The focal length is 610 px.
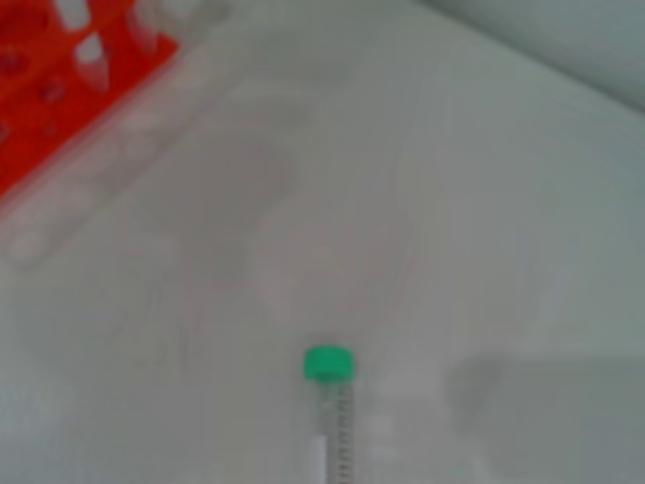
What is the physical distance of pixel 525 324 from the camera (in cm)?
30.7

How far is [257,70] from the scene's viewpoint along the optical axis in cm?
37.8

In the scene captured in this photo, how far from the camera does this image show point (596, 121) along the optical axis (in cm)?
37.6

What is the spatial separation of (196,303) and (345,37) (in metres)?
0.206

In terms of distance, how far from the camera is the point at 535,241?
0.330 metres

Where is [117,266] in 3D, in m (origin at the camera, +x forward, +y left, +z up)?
(0.305, 0.105, -0.012)

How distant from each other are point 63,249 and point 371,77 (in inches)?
8.08

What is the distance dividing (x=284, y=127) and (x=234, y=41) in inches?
3.03

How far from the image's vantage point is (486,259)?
0.323m

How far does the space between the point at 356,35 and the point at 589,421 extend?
10.53 inches

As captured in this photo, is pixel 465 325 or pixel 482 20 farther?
pixel 482 20

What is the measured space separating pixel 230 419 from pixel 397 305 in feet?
0.319

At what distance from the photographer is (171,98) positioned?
0.362m

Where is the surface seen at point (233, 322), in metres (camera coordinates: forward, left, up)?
(0.295, 0.046, -0.038)

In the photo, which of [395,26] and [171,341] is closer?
[171,341]

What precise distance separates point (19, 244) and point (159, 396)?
110 millimetres

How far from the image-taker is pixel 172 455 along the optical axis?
26.7 centimetres

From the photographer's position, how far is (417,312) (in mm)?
304

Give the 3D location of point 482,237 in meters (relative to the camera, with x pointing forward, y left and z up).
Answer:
(0.329, -0.082, 0.003)

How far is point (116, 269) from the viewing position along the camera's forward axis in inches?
11.98
